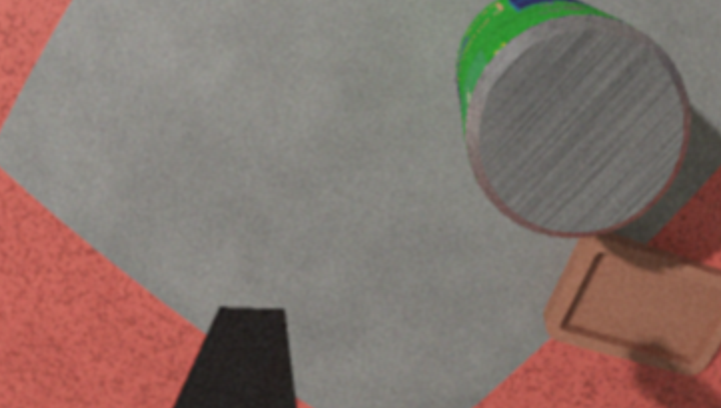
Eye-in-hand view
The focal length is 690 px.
The 3D distance between the can at [568, 115] and pixel [252, 281] comes to 0.21 m.
The 3D distance between pixel [74, 239] and the tray at [642, 305] comes to 0.31 m.
The 3D distance between pixel [10, 107] and pixel [368, 49] comes to 0.20 m.
